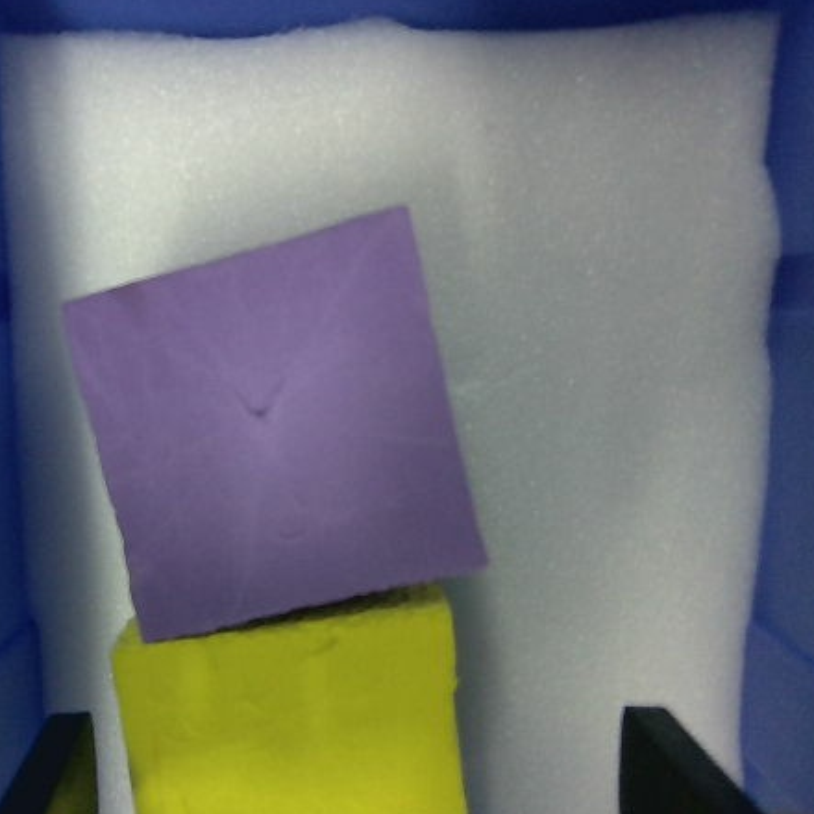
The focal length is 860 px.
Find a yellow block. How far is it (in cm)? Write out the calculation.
Pixel: (298, 735)
Endpoints: (129, 756), (456, 724)
Size in the image = √((456 − 129)² + (756 − 724)²) = 329 px
Real size ≈ 5.6 cm
Depth = focal length × real size ÷ size in the image = 860 × 5.6 ÷ 329 = 14.6 cm
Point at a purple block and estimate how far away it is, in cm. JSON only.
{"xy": [271, 441], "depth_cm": 14.0}
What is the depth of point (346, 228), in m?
0.135
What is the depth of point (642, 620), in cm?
19.8
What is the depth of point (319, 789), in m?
0.146
